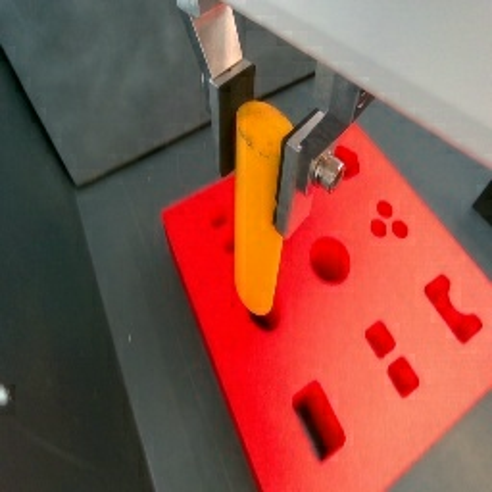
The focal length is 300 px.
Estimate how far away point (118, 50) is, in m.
0.350
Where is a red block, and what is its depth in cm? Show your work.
Pixel: (314, 404)
Opposite edges: (216, 369), (474, 265)
Span in the image = sqrt((474 - 216)^2 + (369 - 265)^2) = 278 px
True span: about 23.2 cm
Distance = focal length * true span / span in the image = 300 * 23.2 / 278 = 25.0 cm
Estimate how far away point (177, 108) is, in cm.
38.5
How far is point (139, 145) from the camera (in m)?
0.374
